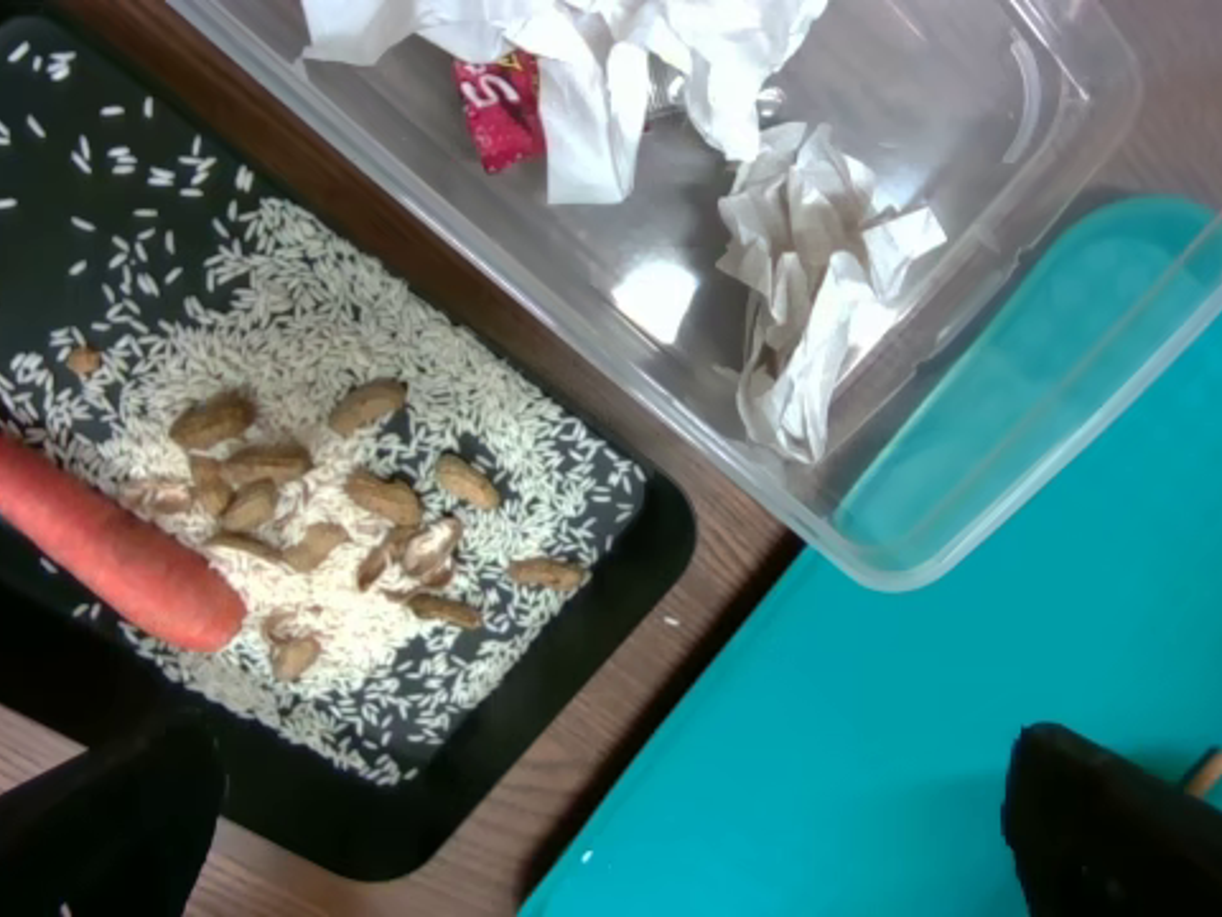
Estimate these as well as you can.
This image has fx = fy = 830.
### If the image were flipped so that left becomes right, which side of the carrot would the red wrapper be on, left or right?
left

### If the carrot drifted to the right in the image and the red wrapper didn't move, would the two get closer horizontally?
yes

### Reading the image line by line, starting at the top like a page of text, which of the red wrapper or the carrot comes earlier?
the red wrapper

